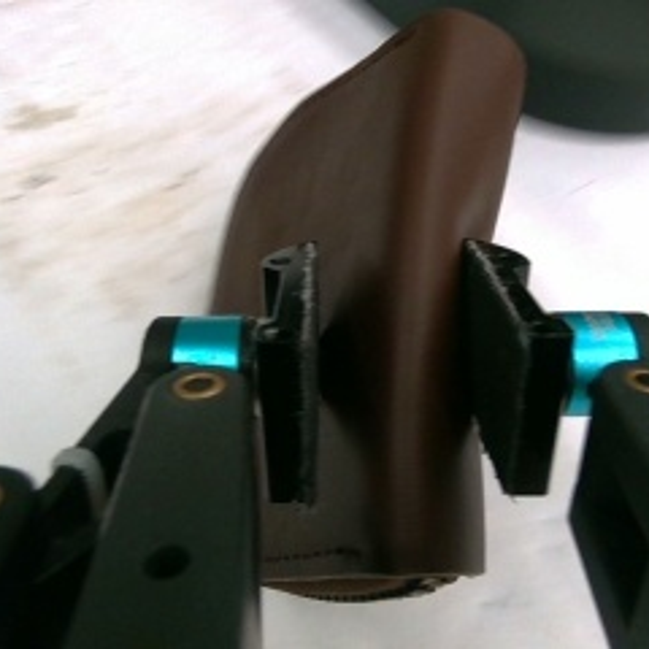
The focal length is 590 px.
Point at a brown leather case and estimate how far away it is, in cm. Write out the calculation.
Position in the image: (377, 174)
Endpoints: (334, 599), (379, 49)
Apparent size = √((379 - 334)² + (599 - 49)²) = 552 px
Actual size ≈ 11.4 cm
Depth = focal length · actual size / apparent size = 590 · 11.4 / 552 = 12.2 cm
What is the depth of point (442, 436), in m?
0.096
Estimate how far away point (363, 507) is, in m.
0.093
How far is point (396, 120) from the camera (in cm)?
11.5
